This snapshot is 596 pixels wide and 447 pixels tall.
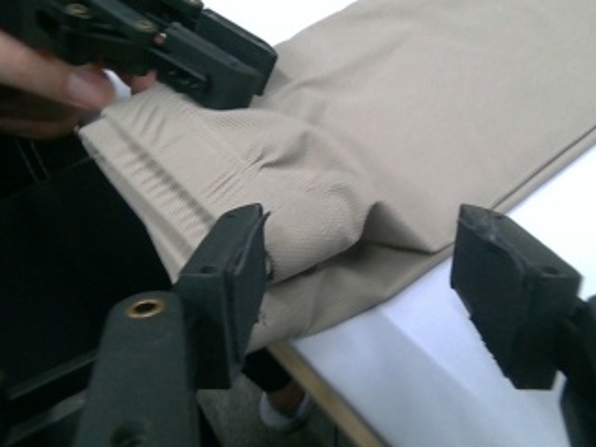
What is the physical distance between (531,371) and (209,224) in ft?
0.297

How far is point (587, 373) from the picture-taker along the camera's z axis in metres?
0.062

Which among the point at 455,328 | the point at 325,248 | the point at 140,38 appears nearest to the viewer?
the point at 325,248

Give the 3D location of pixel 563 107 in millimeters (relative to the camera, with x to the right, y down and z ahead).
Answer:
(124, -55, 180)

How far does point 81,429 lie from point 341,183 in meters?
0.092

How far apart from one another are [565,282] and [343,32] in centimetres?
21.8

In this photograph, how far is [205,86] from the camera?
0.168m

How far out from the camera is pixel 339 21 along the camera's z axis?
0.251m

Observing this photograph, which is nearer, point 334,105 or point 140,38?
point 140,38

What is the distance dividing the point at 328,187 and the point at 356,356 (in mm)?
57

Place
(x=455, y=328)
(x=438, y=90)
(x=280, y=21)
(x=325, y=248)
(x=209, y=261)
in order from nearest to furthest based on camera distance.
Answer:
(x=209, y=261) < (x=325, y=248) < (x=455, y=328) < (x=438, y=90) < (x=280, y=21)

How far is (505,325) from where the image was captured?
0.075m

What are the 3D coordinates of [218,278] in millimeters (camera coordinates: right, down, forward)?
(-13, 9, 70)

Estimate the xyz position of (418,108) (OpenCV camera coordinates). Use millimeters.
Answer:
(59, -57, 196)

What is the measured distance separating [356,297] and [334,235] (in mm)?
35

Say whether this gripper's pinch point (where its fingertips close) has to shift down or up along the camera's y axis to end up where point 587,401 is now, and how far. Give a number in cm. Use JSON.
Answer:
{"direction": "down", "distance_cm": 2.2}

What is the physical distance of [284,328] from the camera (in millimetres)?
121

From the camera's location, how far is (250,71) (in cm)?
16.7

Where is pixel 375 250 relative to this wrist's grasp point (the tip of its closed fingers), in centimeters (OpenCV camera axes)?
(1.2, 0.4, 4.1)

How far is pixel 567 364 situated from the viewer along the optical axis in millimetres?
67

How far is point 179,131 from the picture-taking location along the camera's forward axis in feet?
0.520

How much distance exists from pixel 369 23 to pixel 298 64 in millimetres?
55

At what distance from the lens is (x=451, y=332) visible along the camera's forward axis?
130mm

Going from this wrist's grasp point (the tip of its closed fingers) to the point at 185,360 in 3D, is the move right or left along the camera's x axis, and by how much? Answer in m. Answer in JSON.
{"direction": "left", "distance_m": 0.032}

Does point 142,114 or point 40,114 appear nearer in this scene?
point 142,114

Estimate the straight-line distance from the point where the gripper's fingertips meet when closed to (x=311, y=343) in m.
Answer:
0.041
